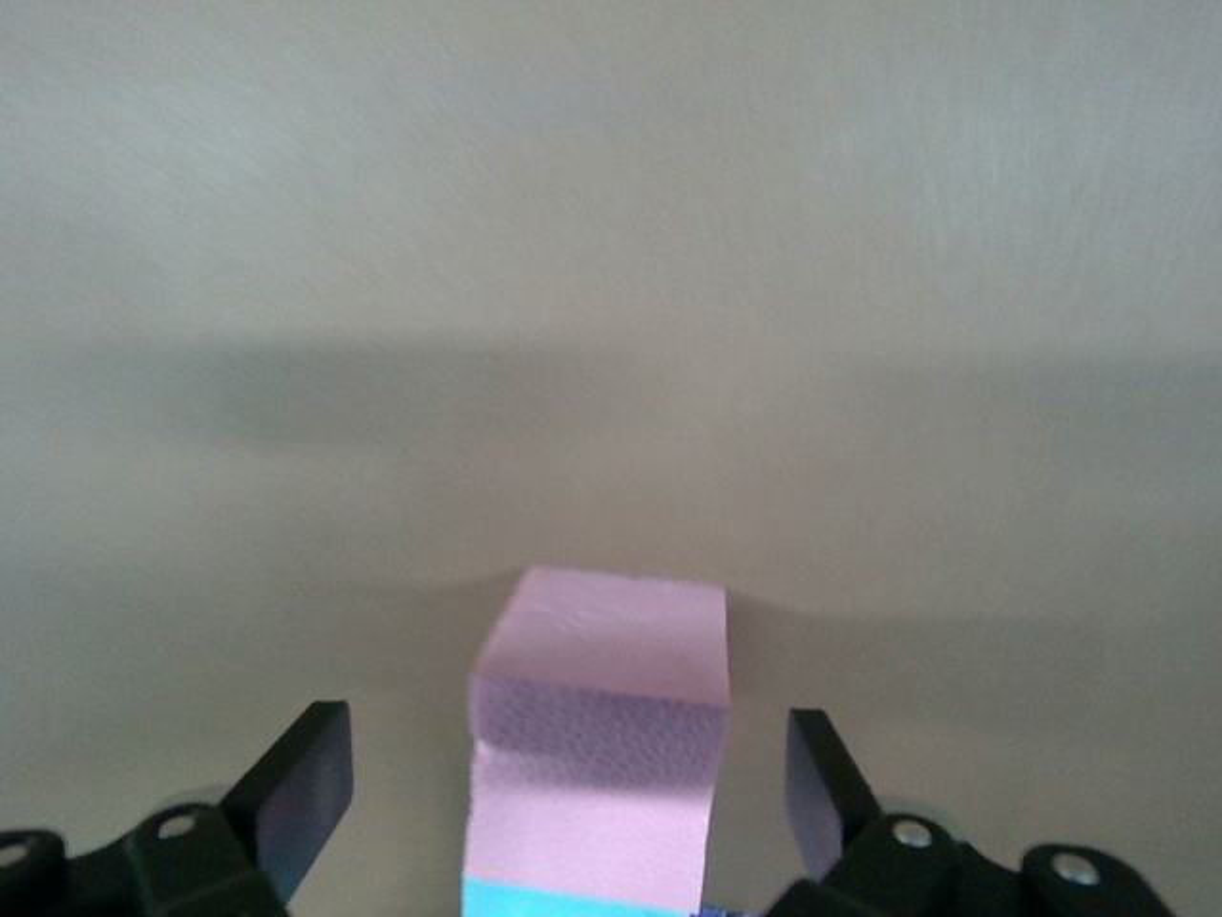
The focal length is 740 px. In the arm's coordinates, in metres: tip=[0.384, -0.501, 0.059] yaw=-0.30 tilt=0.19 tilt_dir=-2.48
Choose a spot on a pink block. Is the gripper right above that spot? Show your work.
Pink block: pixel (600, 736)
Spot straight below the gripper: (575, 729)
Gap right in the picture ~ 0.006 m
Gap up in the picture ~ -0.002 m
Picture right, in the arm's axes = (cos(yaw), sin(yaw)) = (cos(-0.30), sin(-0.30)) = (0.955, -0.296)
Picture up, in the arm's axes = (-sin(yaw), cos(yaw)) = (0.296, 0.955)
Move = gap right * picture right + gap up * picture up = 0.006 * (0.955, -0.296) + (-0.002) * (0.296, 0.955) = (0.005, -0.004) m
Goal = tip + move = (0.384, -0.501) + (0.005, -0.004) = (0.389, -0.505) m
Length of the move = sqrt(0.005**2 + (-0.004)**2) = 0.006 m
Lined up (within 0.02 m)? 0.006 < 0.02, so yes
